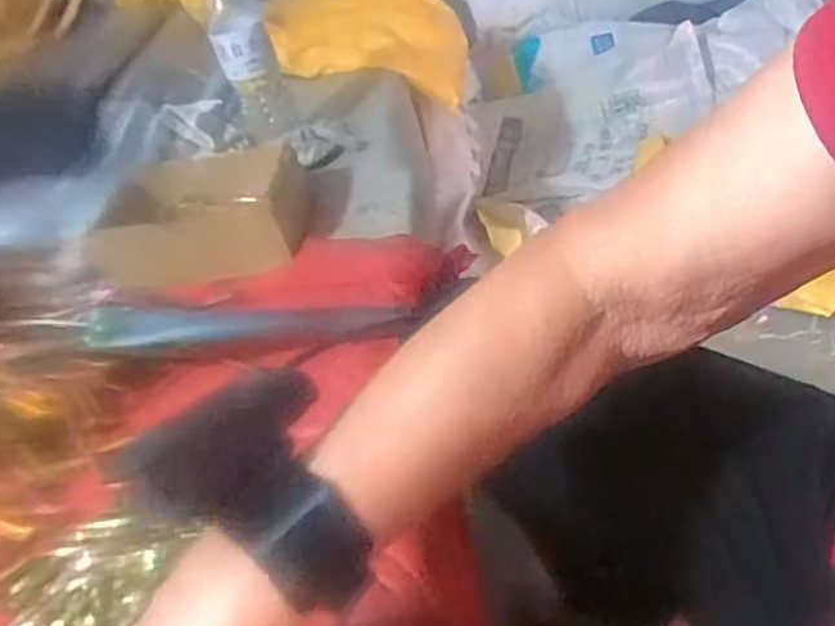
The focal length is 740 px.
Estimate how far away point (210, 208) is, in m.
0.731
